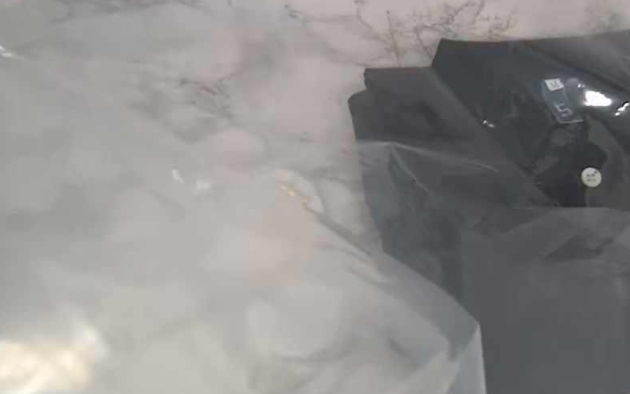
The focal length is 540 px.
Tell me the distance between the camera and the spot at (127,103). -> 38.0 centimeters.
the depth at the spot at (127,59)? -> 39.7 centimeters.
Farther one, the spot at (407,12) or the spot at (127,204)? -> The spot at (407,12).
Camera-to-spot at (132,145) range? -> 36.5 centimeters.
